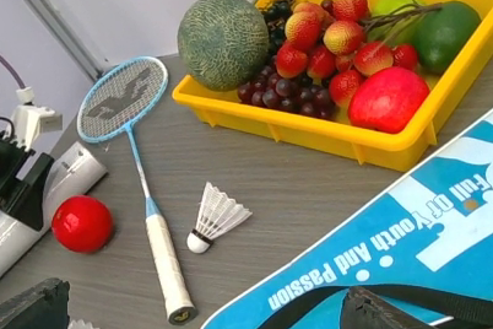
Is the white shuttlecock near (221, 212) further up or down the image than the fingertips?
up
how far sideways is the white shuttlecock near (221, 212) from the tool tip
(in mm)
right 14
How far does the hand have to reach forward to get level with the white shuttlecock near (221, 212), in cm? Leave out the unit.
28
